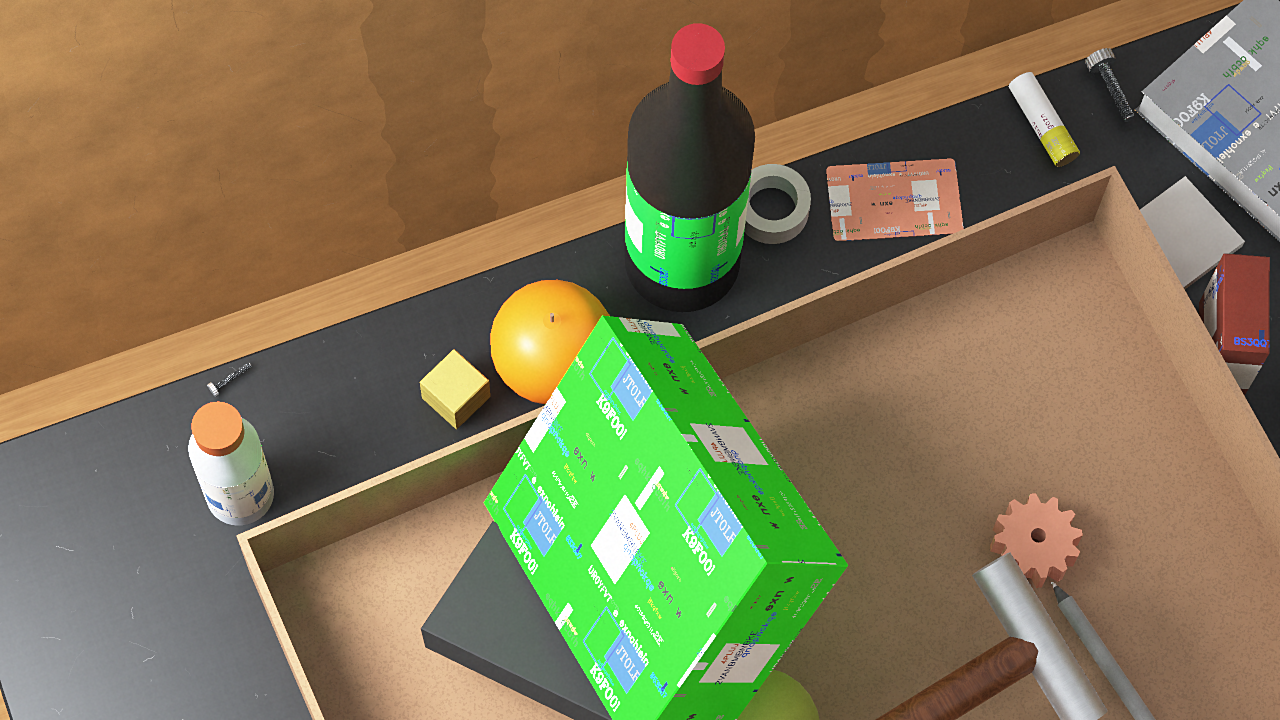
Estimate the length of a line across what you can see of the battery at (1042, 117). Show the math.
Actual size ≈ 6.9 cm
Opposite edges: (1018, 76), (1069, 162)
Apparent size = √((1069 − 1018)² + (162 − 76)²) = 100 px
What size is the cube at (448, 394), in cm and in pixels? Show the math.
Actual size ≈ 3.7 cm
Opposite edges: (434, 409), (475, 368)
Apparent size = √((475 − 434)² + (409 − 368)²) = 58 px
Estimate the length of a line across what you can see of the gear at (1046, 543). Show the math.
Actual size ≈ 5.4 cm
Opposite edges: (1006, 511), (1073, 564)
Apparent size = √((1073 − 1006)² + (564 − 511)²) = 85 px
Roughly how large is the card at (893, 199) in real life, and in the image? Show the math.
Actual size ≈ 8.5 cm
Opposite edges: (830, 203), (958, 195)
Apparent size = √((958 − 830)² + (203 − 195)²) = 128 px
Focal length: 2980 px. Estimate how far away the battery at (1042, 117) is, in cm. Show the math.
Distance from the camera = focal length × actual size / apparent size = 2980 × 6.9 / 100 = 205.6 cm
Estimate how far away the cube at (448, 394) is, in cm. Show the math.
Distance from the camera = focal length × actual size / apparent size = 2980 × 3.7 / 58 = 190.1 cm
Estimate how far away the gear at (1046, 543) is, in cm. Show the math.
Distance from the camera = focal length × actual size / apparent size = 2980 × 5.4 / 85 = 189.3 cm
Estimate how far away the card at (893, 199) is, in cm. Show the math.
Distance from the camera = focal length × actual size / apparent size = 2980 × 8.5 / 128 = 197.9 cm
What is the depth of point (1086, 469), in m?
1.899
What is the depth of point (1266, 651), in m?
1.857
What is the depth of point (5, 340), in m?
2.463
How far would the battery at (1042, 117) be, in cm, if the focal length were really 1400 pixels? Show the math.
Distance from the camera = focal length × actual size / apparent size = 1400 × 6.9 / 100 = 96.6 cm
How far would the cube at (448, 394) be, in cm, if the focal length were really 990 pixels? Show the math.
Distance from the camera = focal length × actual size / apparent size = 990 × 3.7 / 58 = 63.2 cm
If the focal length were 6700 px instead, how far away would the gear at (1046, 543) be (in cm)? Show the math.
Distance from the camera = focal length × actual size / apparent size = 6700 × 5.4 / 85 = 425.6 cm
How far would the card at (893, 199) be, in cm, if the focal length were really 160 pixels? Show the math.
Distance from the camera = focal length × actual size / apparent size = 160 × 8.5 / 128 = 10.6 cm
